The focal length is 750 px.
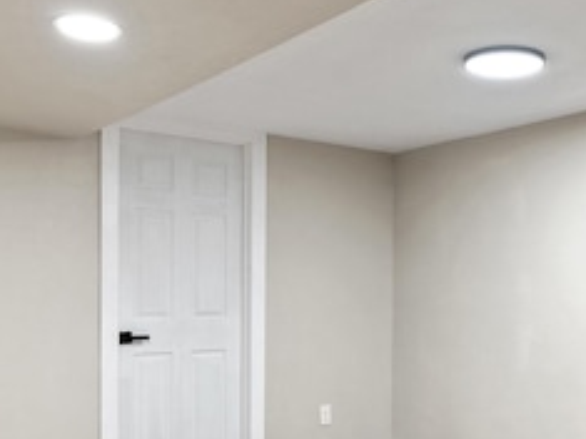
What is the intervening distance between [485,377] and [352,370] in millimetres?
990

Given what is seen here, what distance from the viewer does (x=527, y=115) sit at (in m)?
4.12

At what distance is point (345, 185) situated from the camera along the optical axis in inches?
205

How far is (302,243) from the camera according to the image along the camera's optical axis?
16.5 ft

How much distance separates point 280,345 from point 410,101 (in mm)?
1882

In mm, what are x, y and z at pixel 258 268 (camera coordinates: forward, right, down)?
(4840, -188, 319)

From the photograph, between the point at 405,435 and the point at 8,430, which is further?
the point at 405,435

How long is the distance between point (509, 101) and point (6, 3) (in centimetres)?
238

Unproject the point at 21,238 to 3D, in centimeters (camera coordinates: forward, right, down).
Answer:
(419, -134, 12)

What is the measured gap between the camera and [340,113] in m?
4.22

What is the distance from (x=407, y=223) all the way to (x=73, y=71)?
9.06 ft

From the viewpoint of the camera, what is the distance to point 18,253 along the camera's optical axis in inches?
164

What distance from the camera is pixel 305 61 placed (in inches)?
131

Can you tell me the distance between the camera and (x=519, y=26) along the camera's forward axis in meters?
2.74

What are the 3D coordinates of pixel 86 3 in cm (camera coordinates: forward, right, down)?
(230, -54, -58)

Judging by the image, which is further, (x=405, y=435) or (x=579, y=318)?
(x=405, y=435)

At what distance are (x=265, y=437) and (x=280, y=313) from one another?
0.80 meters

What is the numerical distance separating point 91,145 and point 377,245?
1963mm

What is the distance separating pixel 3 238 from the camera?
13.6 feet

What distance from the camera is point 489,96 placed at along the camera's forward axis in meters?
3.71
